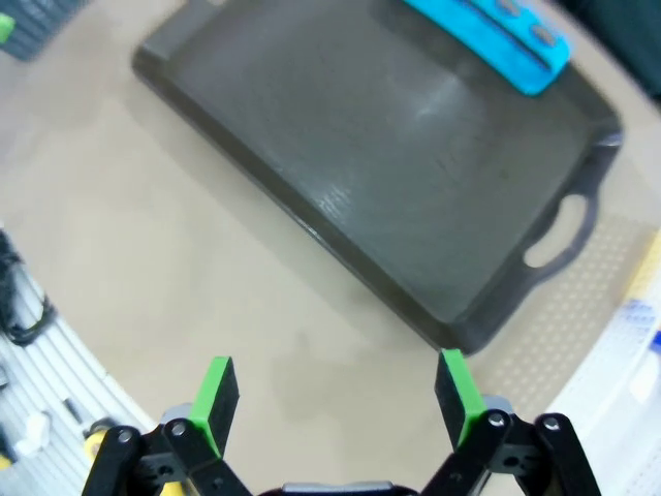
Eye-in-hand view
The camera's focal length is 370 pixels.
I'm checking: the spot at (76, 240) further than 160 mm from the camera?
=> Yep.
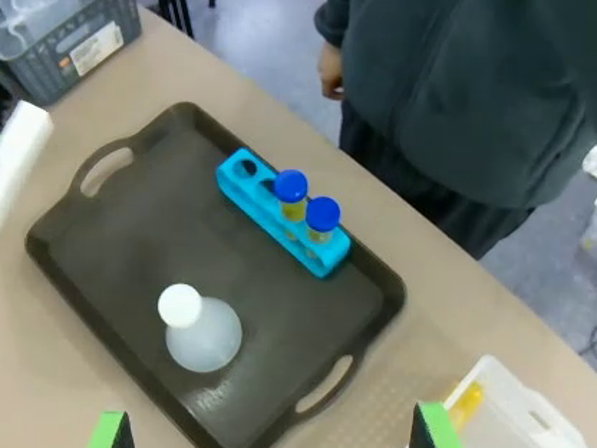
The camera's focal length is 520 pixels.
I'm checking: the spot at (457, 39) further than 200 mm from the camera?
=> Yep.
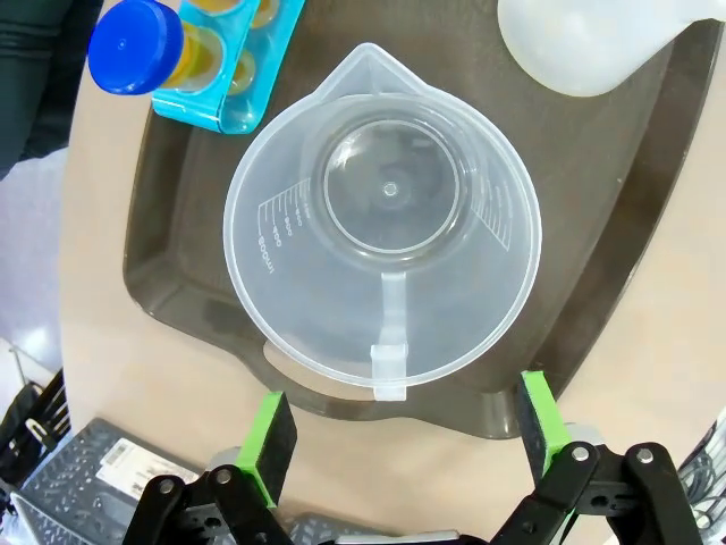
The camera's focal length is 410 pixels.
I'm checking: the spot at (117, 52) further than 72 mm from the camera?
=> Yep.
